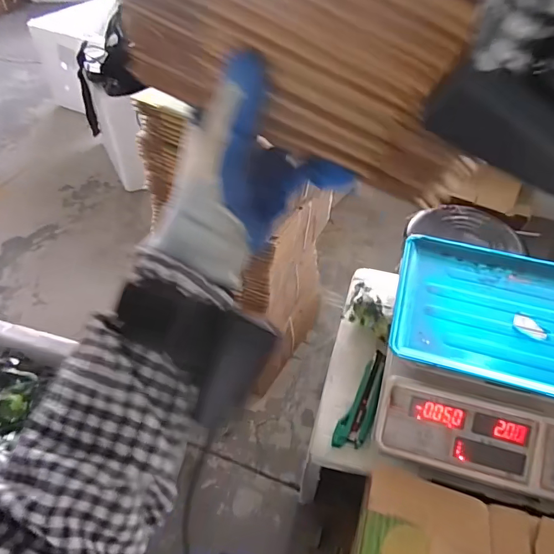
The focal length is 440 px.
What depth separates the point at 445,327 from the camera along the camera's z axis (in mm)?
597

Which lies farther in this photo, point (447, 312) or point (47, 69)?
point (47, 69)

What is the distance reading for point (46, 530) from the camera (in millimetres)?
215

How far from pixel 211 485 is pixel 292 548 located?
0.613 feet

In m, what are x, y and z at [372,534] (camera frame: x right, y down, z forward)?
(0.106, 0.281, 0.477)

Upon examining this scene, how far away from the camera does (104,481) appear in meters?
0.228

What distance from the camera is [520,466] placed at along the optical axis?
1.731 feet

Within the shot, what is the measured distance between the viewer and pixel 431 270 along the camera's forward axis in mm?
663

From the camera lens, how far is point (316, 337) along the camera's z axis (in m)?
1.075

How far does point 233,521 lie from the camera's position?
80.4 cm

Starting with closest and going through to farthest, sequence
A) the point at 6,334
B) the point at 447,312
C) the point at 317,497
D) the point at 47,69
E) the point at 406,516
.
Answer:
1. the point at 406,516
2. the point at 447,312
3. the point at 6,334
4. the point at 317,497
5. the point at 47,69

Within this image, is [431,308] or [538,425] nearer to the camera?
[538,425]

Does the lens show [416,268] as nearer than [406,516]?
No

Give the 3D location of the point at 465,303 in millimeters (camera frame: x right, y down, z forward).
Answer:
(277, 39, 627)

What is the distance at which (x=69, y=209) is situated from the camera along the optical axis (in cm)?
141.2

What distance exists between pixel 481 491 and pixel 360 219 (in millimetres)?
928

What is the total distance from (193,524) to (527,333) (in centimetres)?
64.8

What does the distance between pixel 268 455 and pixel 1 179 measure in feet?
4.350

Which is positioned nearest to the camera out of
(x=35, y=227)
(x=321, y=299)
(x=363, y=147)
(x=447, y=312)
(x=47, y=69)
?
(x=363, y=147)

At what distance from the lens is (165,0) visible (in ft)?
0.765

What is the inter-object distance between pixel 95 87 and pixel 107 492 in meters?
1.400

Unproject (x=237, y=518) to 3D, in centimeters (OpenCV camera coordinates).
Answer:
(-6.8, 44.0, 80.7)
